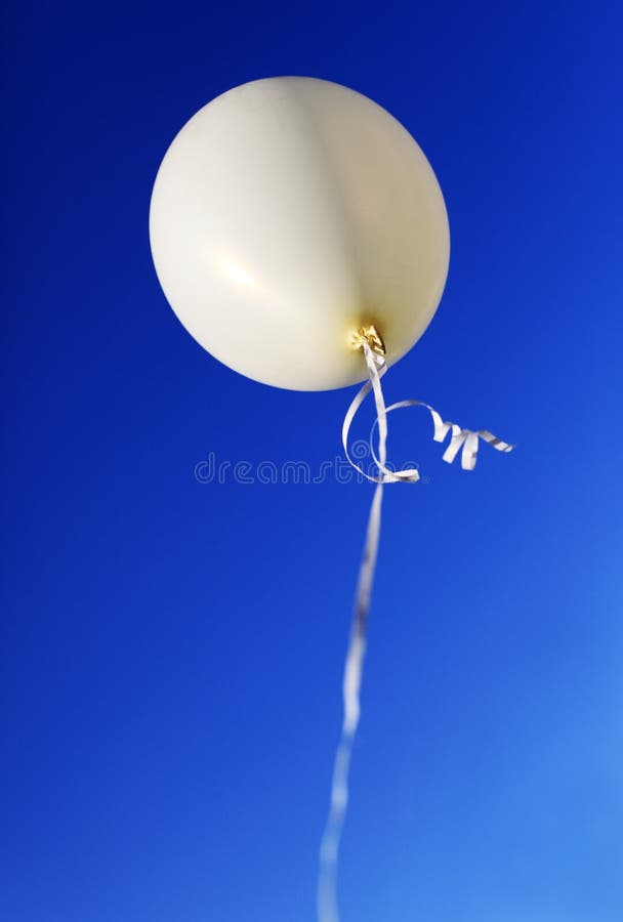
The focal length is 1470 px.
Query: How much is the width of the white balloon near [297, 231], in feet? Number only.
Result: 0.9
